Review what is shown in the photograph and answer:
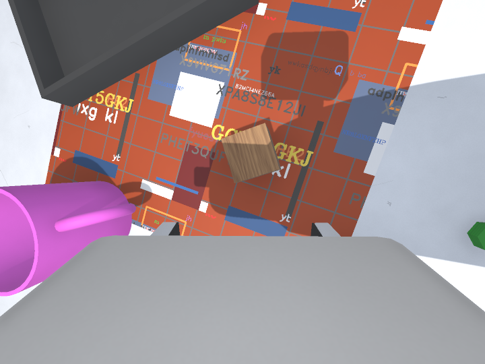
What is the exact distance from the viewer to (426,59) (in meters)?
0.171

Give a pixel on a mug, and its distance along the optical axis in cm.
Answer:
[51,228], 15.8 cm

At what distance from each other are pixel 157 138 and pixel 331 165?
0.173m

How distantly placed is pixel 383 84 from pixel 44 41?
34.3cm

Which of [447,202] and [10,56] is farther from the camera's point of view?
[10,56]

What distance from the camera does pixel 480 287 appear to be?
17.2cm

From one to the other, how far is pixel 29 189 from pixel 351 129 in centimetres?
26.2

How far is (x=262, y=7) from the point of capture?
0.641ft

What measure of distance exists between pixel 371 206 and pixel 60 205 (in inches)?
10.08

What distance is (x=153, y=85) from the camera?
223 mm

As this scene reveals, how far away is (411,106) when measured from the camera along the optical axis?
175mm

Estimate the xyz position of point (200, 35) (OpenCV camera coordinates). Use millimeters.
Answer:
(-41, -142, 208)

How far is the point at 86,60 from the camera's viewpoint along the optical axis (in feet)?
0.770

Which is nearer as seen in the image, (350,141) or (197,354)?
(197,354)

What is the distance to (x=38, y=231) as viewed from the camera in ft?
0.492

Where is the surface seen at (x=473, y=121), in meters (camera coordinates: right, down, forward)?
(0.179, -0.047, 0.167)

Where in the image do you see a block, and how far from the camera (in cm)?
[250,153], 16.8 cm

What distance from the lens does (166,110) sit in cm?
22.1
